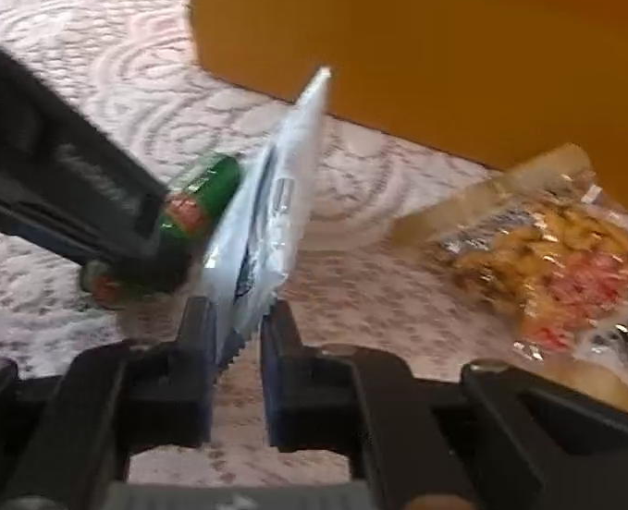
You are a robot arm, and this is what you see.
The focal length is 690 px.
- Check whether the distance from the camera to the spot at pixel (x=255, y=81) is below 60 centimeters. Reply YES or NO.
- YES
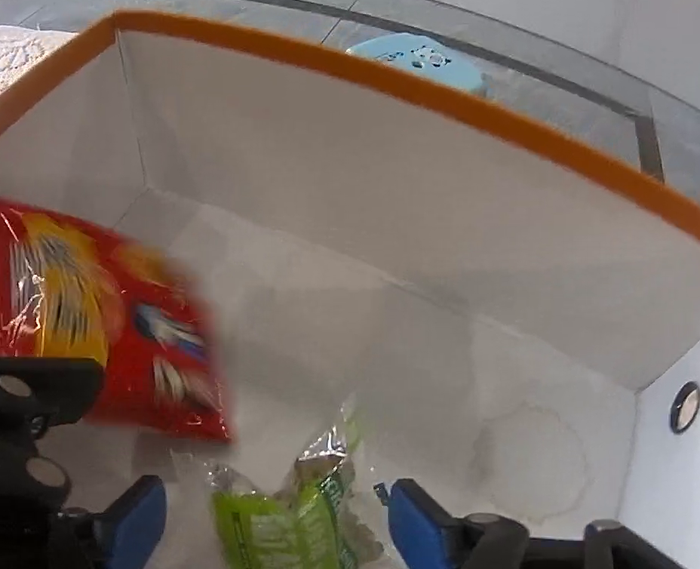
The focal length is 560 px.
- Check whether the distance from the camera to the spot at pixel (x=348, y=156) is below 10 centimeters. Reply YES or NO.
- NO
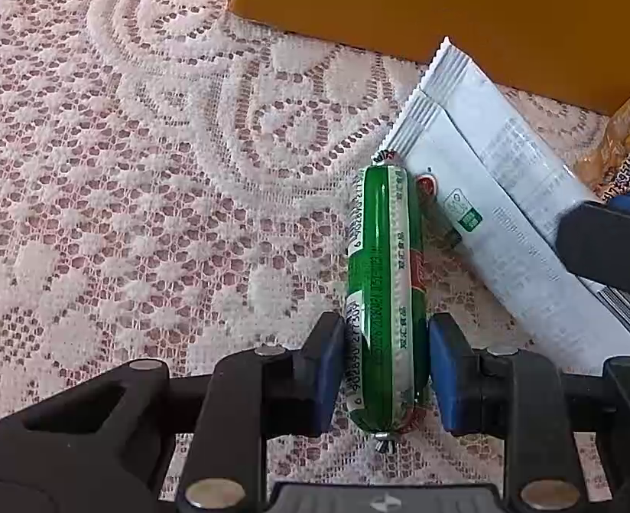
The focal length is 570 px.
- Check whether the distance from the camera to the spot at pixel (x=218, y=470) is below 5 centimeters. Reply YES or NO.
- NO
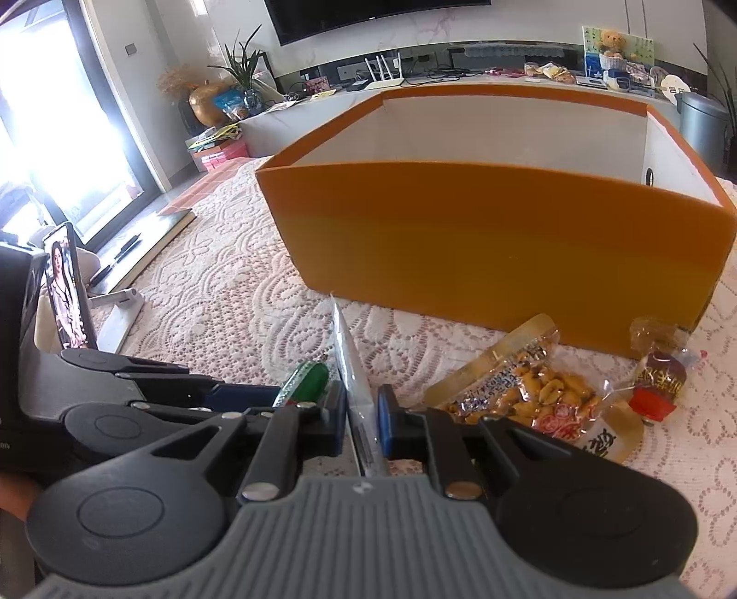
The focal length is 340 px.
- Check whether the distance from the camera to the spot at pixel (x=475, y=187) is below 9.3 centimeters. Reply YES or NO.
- NO
